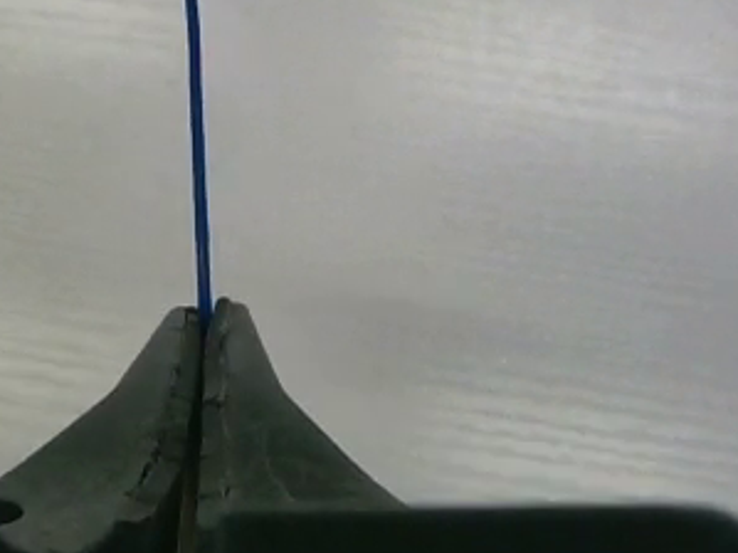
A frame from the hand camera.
**Tell which is farther away: the spot at pixel (440, 551) or the spot at pixel (531, 292).**
The spot at pixel (531, 292).

**Estimate how far the spot at pixel (440, 551) lies from the spot at pixel (186, 112) in the physical scene. Roughly is fine.**
19 centimeters.

**depth of the spot at pixel (689, 290)
Roughly is fine.**
23 centimeters.

**depth from camera for the spot at pixel (596, 443)
Roughly is fine.**
24 centimeters.

**Estimate the distance from the camera to the spot at pixel (95, 216). Roughly is fine.**
22 centimeters.

